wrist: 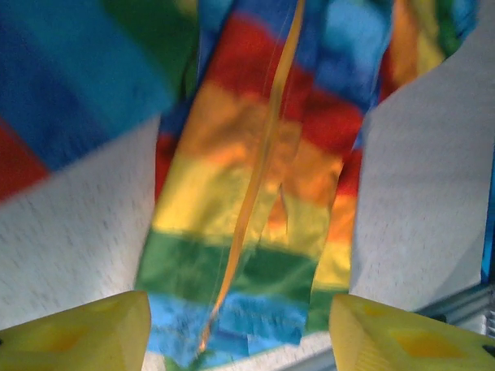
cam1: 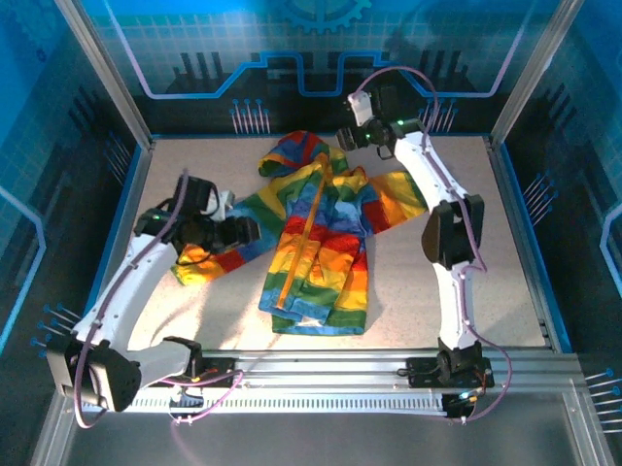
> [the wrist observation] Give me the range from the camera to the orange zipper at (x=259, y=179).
26.3 cm
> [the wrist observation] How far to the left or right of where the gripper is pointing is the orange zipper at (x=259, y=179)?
1.6 cm to the right
